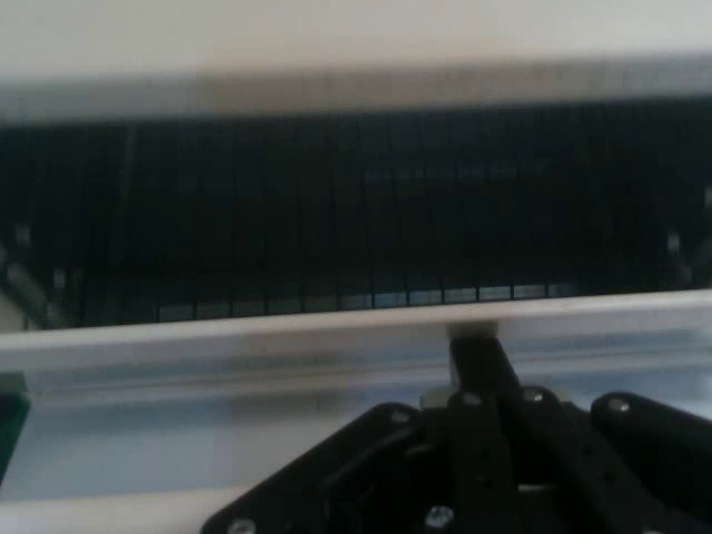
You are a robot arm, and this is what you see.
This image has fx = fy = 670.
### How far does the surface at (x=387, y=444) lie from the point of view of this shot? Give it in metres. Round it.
It's about 0.12 m away.

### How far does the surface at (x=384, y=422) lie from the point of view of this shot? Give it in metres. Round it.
It's about 0.13 m away.

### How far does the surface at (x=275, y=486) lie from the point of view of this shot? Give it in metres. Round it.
It's about 0.11 m away.

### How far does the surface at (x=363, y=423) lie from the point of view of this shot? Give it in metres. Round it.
It's about 0.13 m away.

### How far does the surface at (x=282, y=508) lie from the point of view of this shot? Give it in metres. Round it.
It's about 0.11 m away.

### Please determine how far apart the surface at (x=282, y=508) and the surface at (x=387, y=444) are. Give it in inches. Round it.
They're about 1 in apart.

